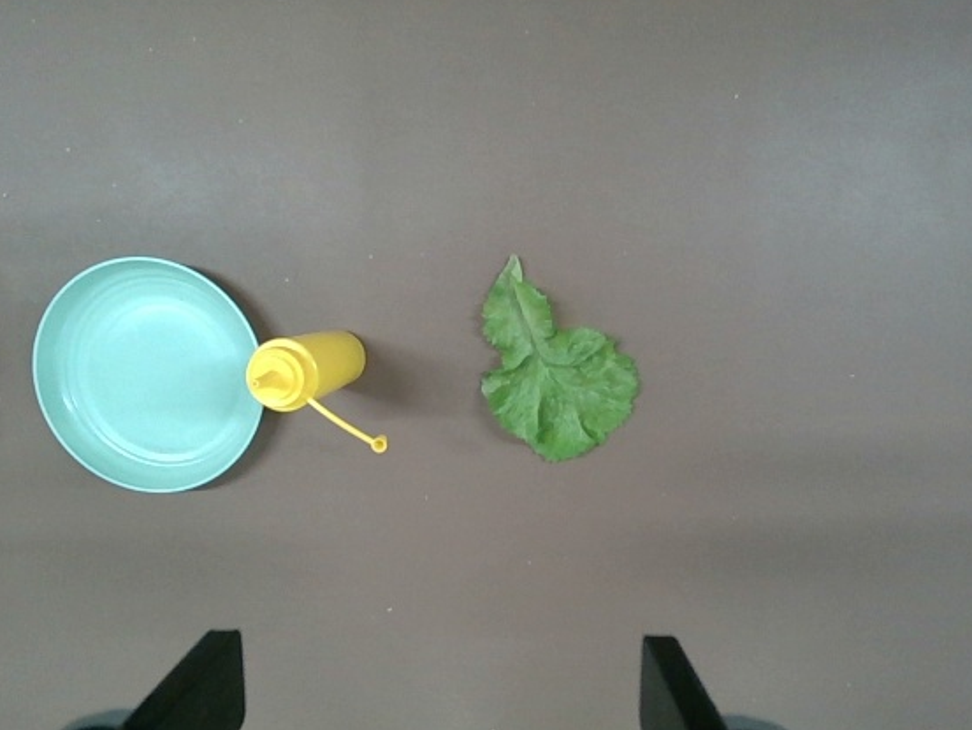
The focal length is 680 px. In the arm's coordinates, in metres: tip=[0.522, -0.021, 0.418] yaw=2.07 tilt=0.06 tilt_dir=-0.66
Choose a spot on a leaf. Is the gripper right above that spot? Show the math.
Leaf: at (561, 391)
Spot straight below the gripper: (501, 405)
Offset right in the image ~ 0.050 m
Offset up in the image ~ 0.012 m
Image right, in the arm's axes = (cos(yaw), sin(yaw)) = (cos(2.07), sin(2.07)) = (-0.479, 0.878)
Image up, in the arm's axes = (-sin(yaw), cos(yaw)) = (-0.878, -0.479)
Move = offset right * image right + offset up * image up = 0.050 * (-0.479, 0.878) + 0.012 * (-0.878, -0.479) = (-0.034, 0.038) m
Goal = tip + move = (0.522, -0.021) + (-0.034, 0.038) = (0.488, 0.017) m
Distance to move = sqrt((-0.034)**2 + 0.038**2) = 0.051 m
Lined up (within 0.02 m)? 0.051 >= 0.02, so no
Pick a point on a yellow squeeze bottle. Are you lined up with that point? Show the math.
Yellow squeeze bottle: at (290, 372)
Spot straight below the gripper: (501, 405)
Offset right in the image ~ -0.128 m
Offset up in the image ~ 0.043 m
Image right, in the arm's axes = (cos(yaw), sin(yaw)) = (cos(2.07), sin(2.07)) = (-0.479, 0.878)
Image up, in the arm's axes = (-sin(yaw), cos(yaw)) = (-0.878, -0.479)
Move = offset right * image right + offset up * image up = -0.128 * (-0.479, 0.878) + 0.043 * (-0.878, -0.479) = (0.024, -0.133) m
Goal = tip + move = (0.522, -0.021) + (0.024, -0.133) = (0.546, -0.154) m
Distance to move = sqrt(0.024**2 + (-0.133)**2) = 0.135 m
Lined up (within 0.02 m)? 0.135 >= 0.02, so no
